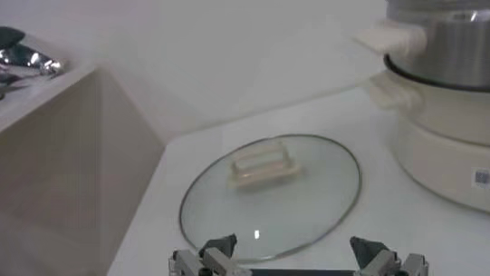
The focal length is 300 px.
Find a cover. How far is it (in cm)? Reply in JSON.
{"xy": [292, 204], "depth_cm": 41.8}
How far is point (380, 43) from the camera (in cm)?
27.6
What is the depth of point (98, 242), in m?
0.884
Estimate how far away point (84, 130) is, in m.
0.683
